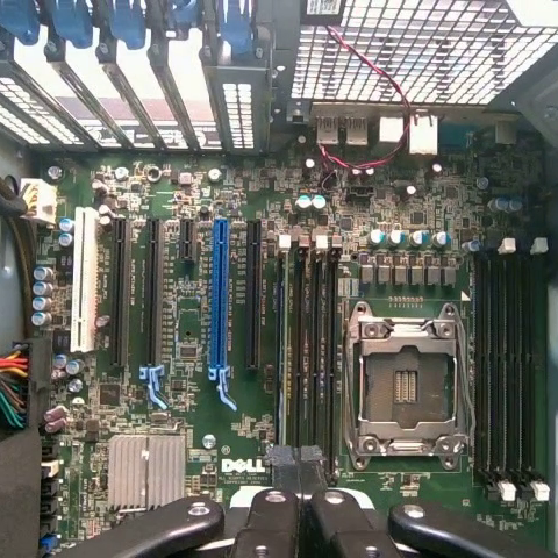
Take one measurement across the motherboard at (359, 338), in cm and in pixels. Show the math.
Real size ~ 31.0 cm
Opposite edges: (53, 342), (544, 337)
Apparent size = sqrt((544 - 53)**2 + (342 - 337)**2) = 491 px
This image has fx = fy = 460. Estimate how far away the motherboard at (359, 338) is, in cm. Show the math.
Depth = focal length * real size / apparent size = 460 * 31.0 / 491 = 29.0 cm
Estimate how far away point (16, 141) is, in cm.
27.3
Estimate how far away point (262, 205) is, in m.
0.292
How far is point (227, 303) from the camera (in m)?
0.282
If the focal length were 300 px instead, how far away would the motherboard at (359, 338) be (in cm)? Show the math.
Depth = focal length * real size / apparent size = 300 * 31.0 / 491 = 18.9 cm
